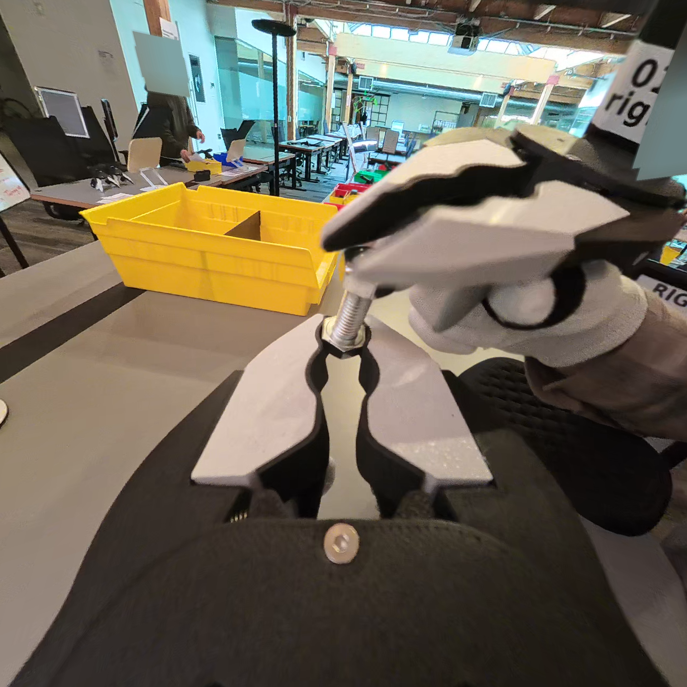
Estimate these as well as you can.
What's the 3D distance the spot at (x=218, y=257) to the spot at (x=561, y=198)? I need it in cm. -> Around 34.9 cm, point to point.
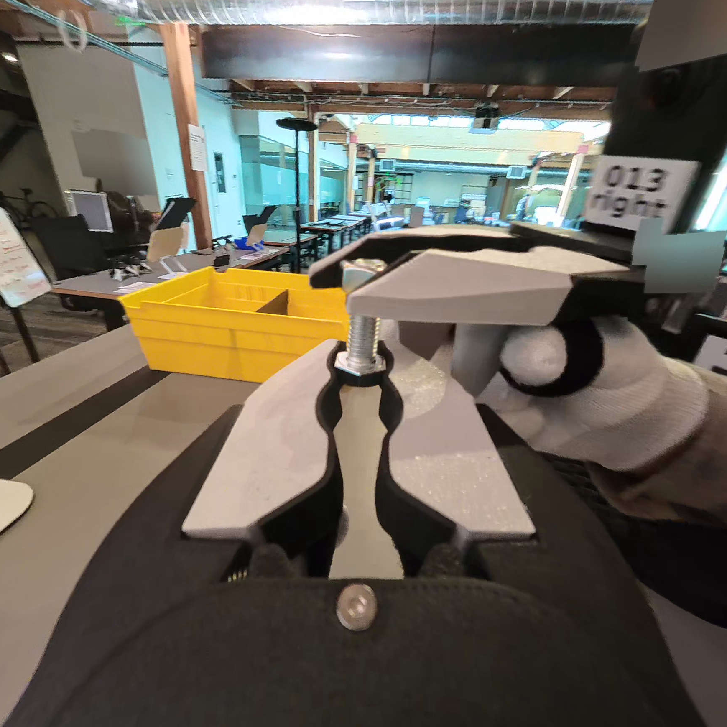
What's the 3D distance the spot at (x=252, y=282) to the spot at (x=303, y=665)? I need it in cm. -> Around 60.4 cm, point to point.
